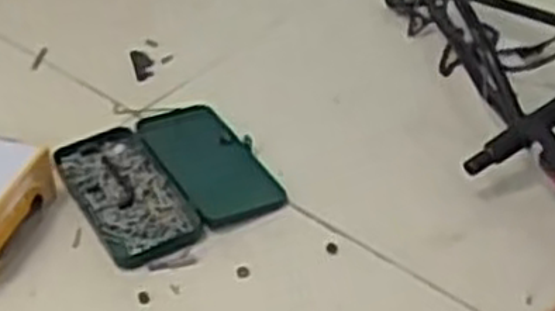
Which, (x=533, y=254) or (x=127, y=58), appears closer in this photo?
(x=533, y=254)

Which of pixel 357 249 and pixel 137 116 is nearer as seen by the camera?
pixel 357 249

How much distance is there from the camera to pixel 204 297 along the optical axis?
1177 millimetres

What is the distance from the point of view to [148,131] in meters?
1.401

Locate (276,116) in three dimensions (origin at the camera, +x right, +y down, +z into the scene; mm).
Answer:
(-1, -62, 1561)

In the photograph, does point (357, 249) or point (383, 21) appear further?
point (383, 21)

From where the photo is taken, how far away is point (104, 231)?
4.116ft

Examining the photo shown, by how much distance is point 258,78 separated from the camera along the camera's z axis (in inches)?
61.48

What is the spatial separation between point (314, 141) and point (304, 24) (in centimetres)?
19.7

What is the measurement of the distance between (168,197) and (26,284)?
221mm

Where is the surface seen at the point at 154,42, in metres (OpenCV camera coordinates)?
(-0.197, -0.180, 1.587)

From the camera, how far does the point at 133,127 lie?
1412 mm

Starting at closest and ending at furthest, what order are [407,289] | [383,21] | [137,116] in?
1. [407,289]
2. [137,116]
3. [383,21]

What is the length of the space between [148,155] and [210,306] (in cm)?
28.0

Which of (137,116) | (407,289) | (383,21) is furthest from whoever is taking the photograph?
(383,21)

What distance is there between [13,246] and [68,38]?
1.494 feet

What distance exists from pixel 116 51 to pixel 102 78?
0.284 ft

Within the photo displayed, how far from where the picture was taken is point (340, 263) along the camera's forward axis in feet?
3.942

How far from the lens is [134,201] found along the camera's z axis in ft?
4.230

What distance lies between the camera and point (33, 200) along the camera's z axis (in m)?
1.235

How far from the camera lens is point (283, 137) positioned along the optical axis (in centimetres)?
155.1

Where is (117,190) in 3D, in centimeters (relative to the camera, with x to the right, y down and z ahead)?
(-21.1, 4.7, 130.7)

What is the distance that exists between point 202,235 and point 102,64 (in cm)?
40.4
